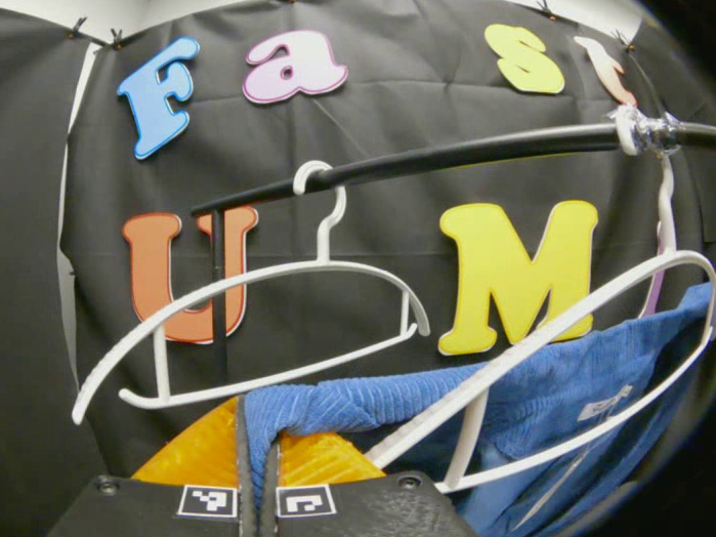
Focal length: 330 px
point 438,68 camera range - 0.550 metres
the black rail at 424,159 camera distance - 0.192 metres
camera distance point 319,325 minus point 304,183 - 0.327 metres
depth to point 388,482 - 0.071 metres
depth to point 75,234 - 0.538 metres
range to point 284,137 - 0.557 metres
